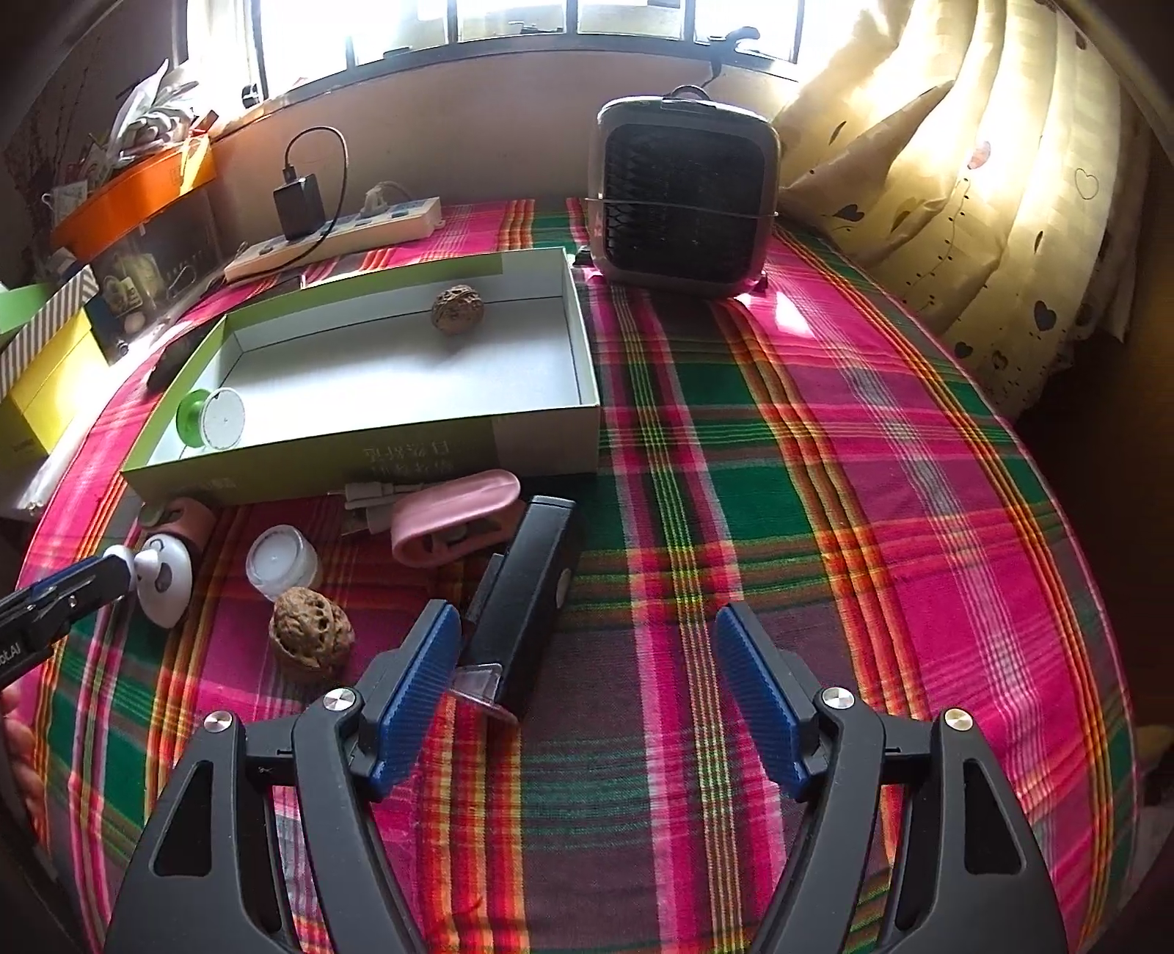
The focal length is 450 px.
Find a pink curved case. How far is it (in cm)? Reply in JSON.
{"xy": [456, 514], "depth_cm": 13.7}
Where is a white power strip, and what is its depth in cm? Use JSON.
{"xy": [331, 239], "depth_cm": 34.5}
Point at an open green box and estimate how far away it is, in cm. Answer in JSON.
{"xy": [544, 434], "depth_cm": 15.7}
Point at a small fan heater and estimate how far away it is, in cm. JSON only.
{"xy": [683, 213], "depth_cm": 22.5}
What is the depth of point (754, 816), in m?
0.099
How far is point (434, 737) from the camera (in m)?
0.115
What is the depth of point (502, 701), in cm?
10.3
